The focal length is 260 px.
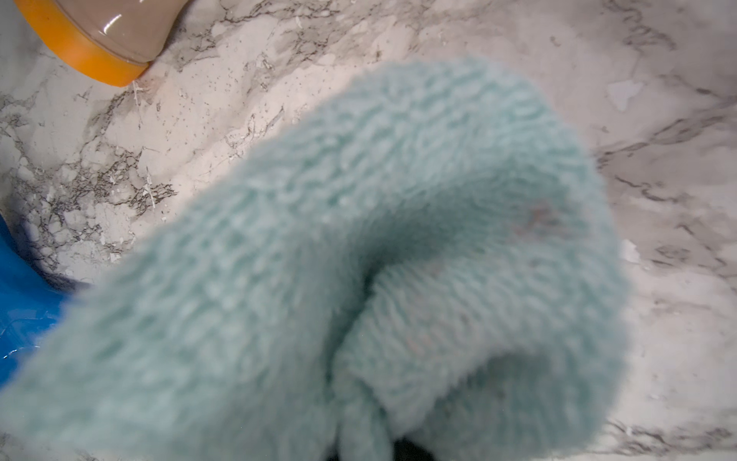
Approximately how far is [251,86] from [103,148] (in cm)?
19.2

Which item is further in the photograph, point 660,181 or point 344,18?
point 344,18

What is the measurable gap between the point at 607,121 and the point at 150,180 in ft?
1.174

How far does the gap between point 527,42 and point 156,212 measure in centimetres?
32.5

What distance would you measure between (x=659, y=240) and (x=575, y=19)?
12.0cm

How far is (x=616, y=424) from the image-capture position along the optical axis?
5.99 inches

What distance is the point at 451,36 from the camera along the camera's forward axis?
0.159 m

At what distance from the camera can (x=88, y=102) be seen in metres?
0.266

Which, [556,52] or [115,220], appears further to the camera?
[115,220]

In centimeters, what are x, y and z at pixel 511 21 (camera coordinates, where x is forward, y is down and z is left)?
(14.9, -11.2, -8.3)

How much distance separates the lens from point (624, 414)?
150mm

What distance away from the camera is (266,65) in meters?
0.199

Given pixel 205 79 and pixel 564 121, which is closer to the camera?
pixel 564 121

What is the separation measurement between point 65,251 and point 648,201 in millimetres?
532

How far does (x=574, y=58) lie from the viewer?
142mm

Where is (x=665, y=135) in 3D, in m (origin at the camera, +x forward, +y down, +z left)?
(0.134, -0.045, -0.155)

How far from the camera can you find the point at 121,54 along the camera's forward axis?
202 millimetres

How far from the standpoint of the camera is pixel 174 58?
22.6cm

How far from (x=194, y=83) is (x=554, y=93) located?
270mm

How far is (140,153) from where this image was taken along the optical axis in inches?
9.82

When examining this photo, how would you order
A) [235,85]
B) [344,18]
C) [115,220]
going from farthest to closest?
1. [115,220]
2. [235,85]
3. [344,18]

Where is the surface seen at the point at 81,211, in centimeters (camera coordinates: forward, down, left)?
(28.6, -1.8, 31.9)

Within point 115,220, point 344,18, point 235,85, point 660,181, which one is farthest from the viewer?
point 115,220
